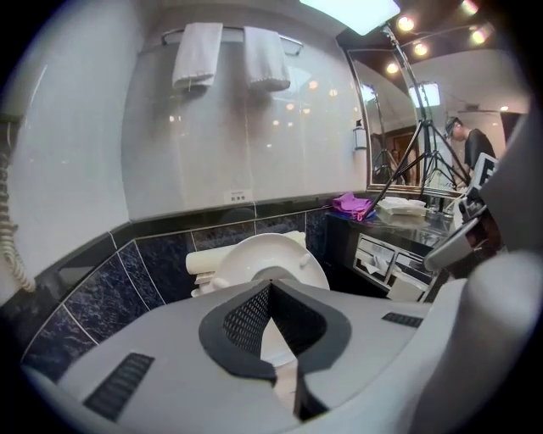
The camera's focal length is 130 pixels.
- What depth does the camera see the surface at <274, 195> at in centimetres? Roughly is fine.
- 48 centimetres
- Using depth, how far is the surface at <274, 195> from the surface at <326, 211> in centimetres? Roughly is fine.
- 29 centimetres
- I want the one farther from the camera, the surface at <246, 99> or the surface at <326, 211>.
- The surface at <326, 211>
